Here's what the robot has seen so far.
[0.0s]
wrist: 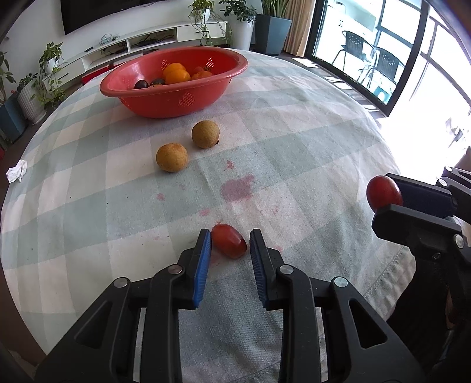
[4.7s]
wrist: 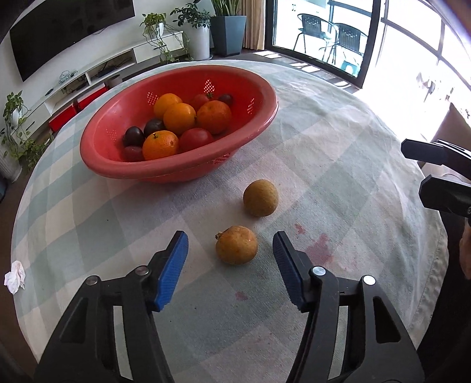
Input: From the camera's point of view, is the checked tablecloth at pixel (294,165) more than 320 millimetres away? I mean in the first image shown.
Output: Nope
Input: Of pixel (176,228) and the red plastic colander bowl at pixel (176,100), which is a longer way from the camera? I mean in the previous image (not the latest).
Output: The red plastic colander bowl at pixel (176,100)
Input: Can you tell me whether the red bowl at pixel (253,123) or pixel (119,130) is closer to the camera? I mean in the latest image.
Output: The red bowl at pixel (253,123)
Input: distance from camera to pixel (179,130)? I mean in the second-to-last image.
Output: 192 millimetres
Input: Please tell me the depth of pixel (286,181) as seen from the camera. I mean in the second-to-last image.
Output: 161 millimetres
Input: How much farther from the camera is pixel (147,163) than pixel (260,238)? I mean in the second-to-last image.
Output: 58 millimetres
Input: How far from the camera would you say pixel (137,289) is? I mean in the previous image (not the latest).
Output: 64 millimetres
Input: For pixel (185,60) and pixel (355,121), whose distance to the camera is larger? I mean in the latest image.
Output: Pixel (185,60)
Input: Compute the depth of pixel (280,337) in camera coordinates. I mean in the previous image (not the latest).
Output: 87 millimetres
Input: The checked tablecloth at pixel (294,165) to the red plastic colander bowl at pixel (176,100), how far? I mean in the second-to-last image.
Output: 137 millimetres
